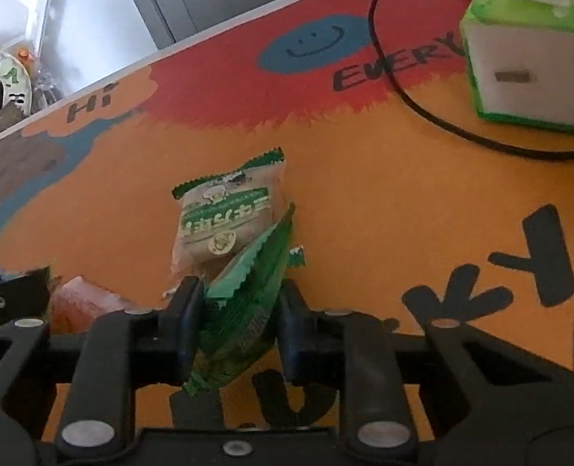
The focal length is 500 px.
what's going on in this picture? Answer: a dark robot gripper is at a small shiny packet, with more wrappers, a cable and a container around it on a brightly patterned surface.
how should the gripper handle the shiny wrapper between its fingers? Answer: squeeze it gently so the wrapper doesn't burst or crush what's inside.
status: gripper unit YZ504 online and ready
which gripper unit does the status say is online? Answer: unit YZ504
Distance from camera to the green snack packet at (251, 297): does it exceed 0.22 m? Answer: nope
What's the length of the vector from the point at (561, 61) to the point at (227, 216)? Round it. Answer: My estimate is 0.16 m.
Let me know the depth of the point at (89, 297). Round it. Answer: It's roughly 0.22 m from the lens.
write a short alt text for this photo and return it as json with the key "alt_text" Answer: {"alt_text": "a dark gripper next to small shiny packets on a colorful orange surface"}
